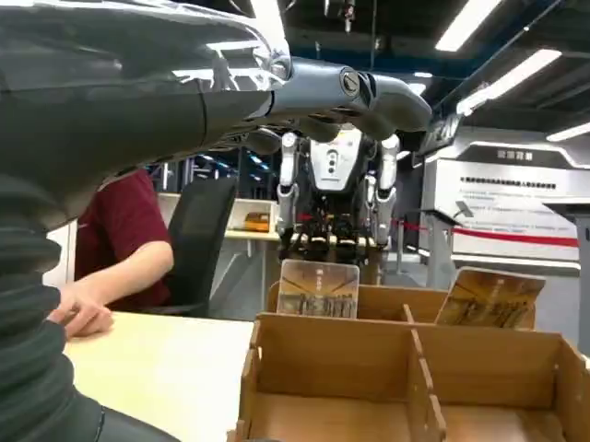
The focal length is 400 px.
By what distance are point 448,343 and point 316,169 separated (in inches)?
77.78

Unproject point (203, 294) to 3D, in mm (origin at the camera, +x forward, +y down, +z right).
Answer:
(989, 180, -222)

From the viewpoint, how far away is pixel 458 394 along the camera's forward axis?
0.250 m

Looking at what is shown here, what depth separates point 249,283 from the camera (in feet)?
10.764

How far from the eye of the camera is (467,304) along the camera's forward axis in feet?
0.783

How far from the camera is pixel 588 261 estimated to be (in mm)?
1344

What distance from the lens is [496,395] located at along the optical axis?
0.816ft

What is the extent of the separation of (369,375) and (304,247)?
2153 millimetres

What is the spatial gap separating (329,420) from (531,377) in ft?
0.447

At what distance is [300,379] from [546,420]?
161 millimetres

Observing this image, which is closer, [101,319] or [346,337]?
[346,337]

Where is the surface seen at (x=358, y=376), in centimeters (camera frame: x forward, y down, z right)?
(25.4, 10.2, 4.2)

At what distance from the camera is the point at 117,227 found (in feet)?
2.730

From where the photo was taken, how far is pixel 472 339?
0.806ft

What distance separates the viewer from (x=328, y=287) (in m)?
0.274

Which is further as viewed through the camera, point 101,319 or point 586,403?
point 101,319

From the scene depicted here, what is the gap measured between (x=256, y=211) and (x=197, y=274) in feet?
7.234

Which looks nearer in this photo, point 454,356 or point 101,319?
point 454,356

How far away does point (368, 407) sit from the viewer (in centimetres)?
25.0

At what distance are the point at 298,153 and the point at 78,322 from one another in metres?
1.885

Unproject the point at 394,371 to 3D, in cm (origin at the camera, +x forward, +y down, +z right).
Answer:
(25.2, 9.9, 6.5)
